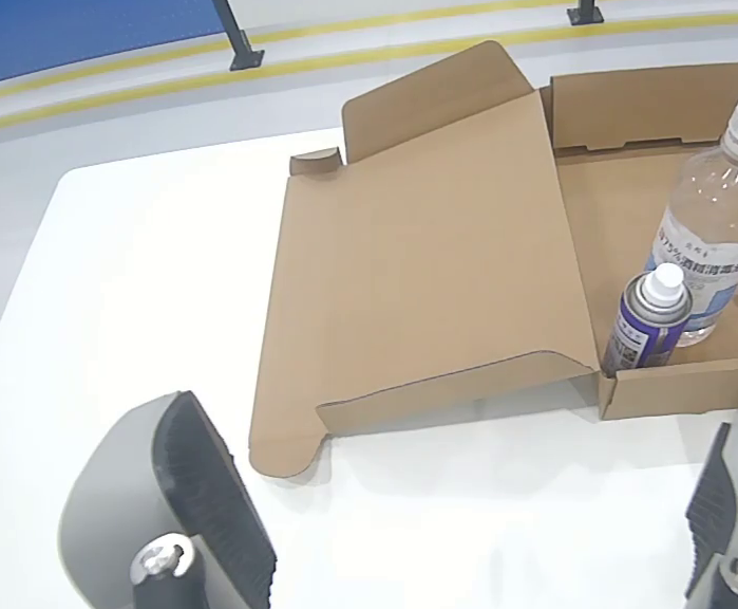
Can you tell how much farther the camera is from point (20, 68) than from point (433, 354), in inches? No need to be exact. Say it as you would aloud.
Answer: Ninety-two inches.
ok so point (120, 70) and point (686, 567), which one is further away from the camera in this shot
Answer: Point (120, 70).
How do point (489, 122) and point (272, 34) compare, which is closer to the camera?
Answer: Point (489, 122).
